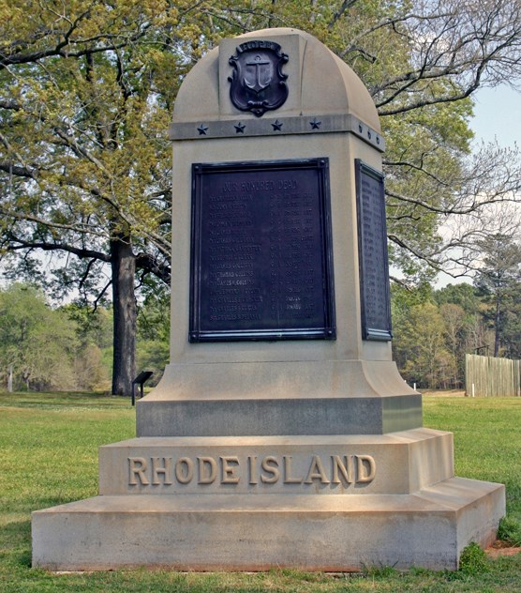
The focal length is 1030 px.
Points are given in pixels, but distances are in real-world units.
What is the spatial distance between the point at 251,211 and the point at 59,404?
23.4 m

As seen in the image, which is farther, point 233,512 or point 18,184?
point 18,184

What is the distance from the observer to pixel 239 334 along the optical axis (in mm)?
7781

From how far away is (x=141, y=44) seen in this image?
28234 millimetres

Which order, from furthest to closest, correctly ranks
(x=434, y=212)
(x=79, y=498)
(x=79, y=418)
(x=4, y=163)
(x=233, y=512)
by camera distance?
(x=434, y=212), (x=4, y=163), (x=79, y=418), (x=79, y=498), (x=233, y=512)

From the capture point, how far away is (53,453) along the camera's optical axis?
1523cm

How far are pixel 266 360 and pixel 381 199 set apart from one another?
73.0 inches

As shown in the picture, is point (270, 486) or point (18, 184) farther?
point (18, 184)

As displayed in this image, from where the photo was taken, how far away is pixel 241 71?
806 cm

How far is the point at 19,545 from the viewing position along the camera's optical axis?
784cm

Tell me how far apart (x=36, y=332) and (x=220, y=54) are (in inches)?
2676

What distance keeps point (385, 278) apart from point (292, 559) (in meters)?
2.74

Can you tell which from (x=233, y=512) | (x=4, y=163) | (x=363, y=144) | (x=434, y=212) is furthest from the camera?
(x=434, y=212)

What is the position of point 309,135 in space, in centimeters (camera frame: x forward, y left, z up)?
(797, -38, 124)

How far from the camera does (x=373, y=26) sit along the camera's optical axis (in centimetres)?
2816

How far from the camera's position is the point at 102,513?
6.98 metres

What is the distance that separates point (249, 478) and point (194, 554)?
68 cm

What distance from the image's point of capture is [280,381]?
7.61 m

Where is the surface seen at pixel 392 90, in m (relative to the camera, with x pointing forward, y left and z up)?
(30.73, -3.92, 6.13)

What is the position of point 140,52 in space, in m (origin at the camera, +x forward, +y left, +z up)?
(26.69, 3.12, 6.32)

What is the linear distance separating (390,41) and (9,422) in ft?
48.1

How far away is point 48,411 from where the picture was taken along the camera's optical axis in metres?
26.3

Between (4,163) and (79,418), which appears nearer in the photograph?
(79,418)
